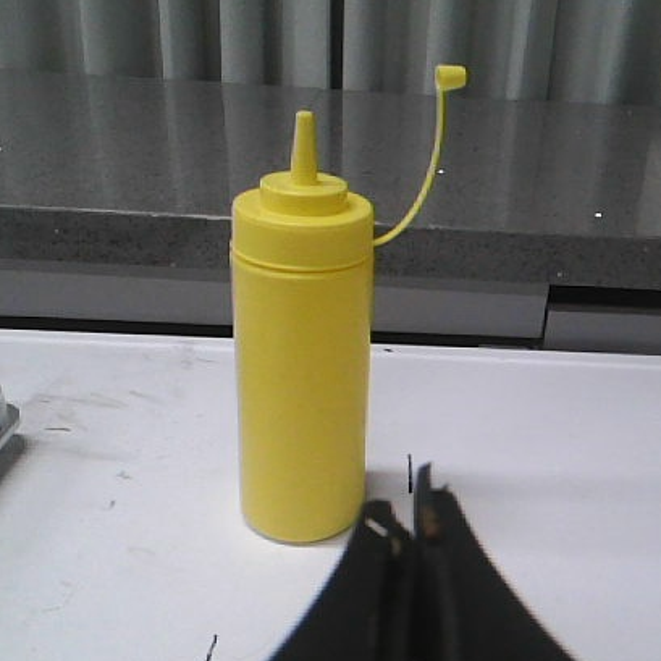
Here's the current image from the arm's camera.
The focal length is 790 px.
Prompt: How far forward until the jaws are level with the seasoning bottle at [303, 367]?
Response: 22.4 centimetres

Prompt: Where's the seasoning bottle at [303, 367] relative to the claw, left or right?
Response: Left

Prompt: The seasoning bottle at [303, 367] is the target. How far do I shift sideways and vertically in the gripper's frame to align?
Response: 4.5 centimetres to the left; 6.3 centimetres down

